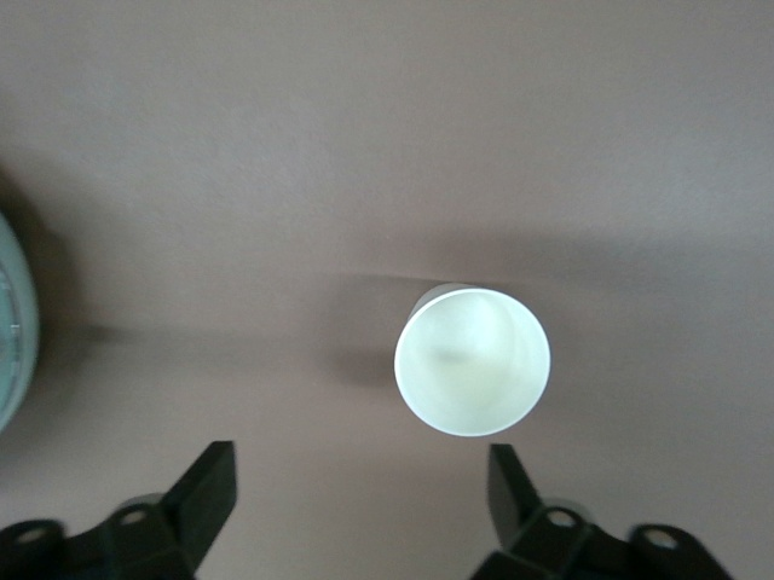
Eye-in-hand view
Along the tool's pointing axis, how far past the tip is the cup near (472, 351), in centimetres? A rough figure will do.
Around 15 centimetres to go.
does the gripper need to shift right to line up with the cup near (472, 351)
yes
